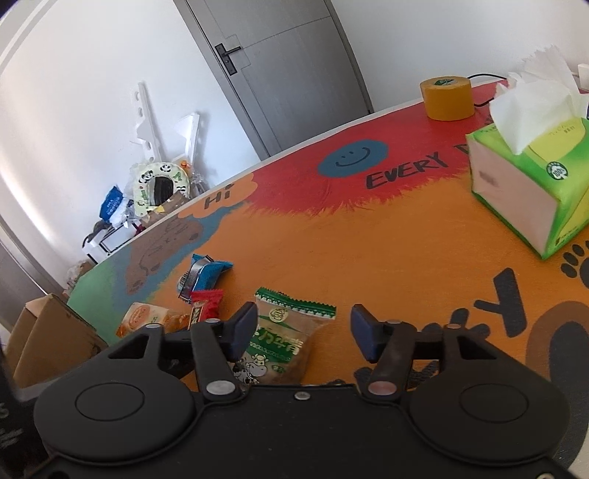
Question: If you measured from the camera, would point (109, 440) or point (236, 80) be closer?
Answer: point (109, 440)

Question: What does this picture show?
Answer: A black gripper is over a colourful printed table surface with several small packets, a roll of tape and a tissue box on it, and there is a grey door in the background.

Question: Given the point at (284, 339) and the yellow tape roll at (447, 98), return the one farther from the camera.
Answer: the yellow tape roll

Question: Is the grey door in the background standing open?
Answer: No, it's closed.

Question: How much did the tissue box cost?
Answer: I can't tell from the photo.

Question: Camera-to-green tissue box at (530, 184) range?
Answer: 121 millimeters

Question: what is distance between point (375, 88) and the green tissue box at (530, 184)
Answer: 1664 millimeters

